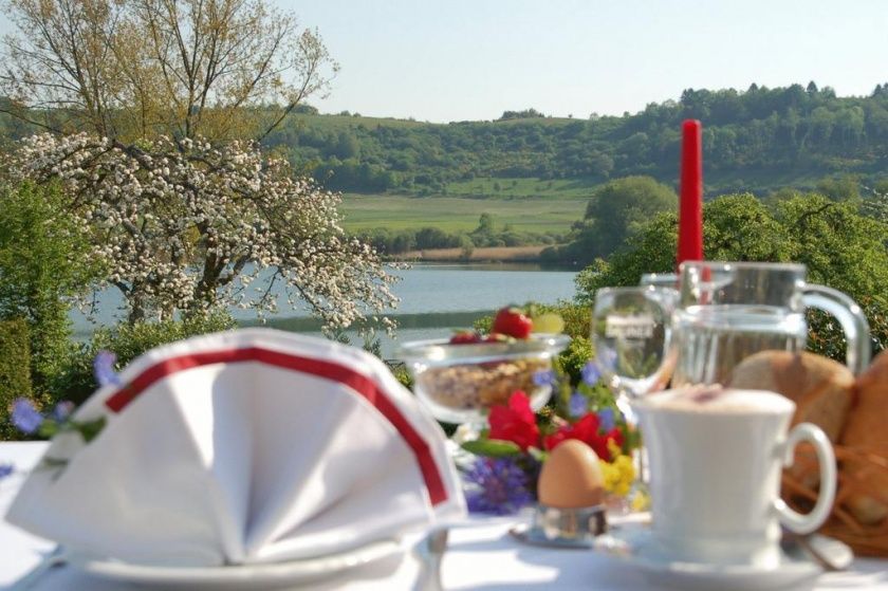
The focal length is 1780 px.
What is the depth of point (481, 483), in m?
1.317
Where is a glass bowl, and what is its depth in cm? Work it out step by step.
Position in the image: (479, 374)
Opposite edges: (413, 381), (551, 366)
Size in pixels = √((551 - 413)² + (381 - 366)²) = 139 px
Real size ≈ 11.0 cm
Distance from the camera = focal length · real size / size in pixels = 1780 · 11.0 / 139 = 140.9 cm
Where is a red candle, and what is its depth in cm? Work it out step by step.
Position in the image: (690, 194)
Opposite edges: (689, 259), (692, 119)
Size in pixels = √((692 - 689)² + (259 - 119)²) = 140 px
Real size ≈ 11.0 cm
Distance from the camera = focal length · real size / size in pixels = 1780 · 11.0 / 140 = 139.9 cm
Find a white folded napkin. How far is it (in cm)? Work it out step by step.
Position in the image: (242, 456)
Opposite edges: (26, 481), (442, 437)
Size in pixels = √((442 - 26)² + (481 - 437)²) = 418 px
Real size ≈ 26.8 cm
Distance from the camera = focal length · real size / size in pixels = 1780 · 26.8 / 418 = 114.1 cm
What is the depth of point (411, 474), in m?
1.168
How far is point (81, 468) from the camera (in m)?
1.129
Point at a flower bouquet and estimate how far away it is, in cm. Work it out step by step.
Position in the image: (540, 436)
Opposite edges: (462, 465), (633, 427)
Size in pixels = √((633 - 462)² + (465 - 427)²) = 175 px
Real size ≈ 12.9 cm
Distance from the camera = focal length · real size / size in pixels = 1780 · 12.9 / 175 = 131.2 cm
